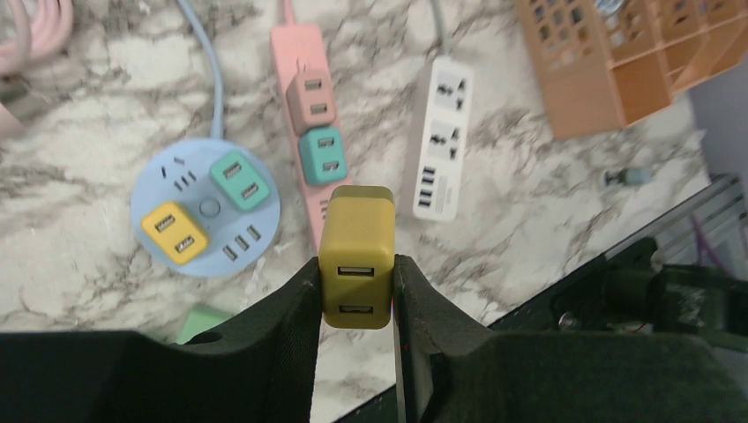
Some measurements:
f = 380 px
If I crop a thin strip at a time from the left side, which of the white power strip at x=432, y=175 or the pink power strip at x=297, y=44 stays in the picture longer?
the white power strip
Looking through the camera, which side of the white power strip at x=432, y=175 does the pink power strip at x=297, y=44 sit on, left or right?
left
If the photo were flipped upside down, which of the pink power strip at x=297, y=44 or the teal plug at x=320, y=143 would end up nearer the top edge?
the teal plug
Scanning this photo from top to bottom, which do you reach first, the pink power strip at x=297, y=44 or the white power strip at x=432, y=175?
the pink power strip
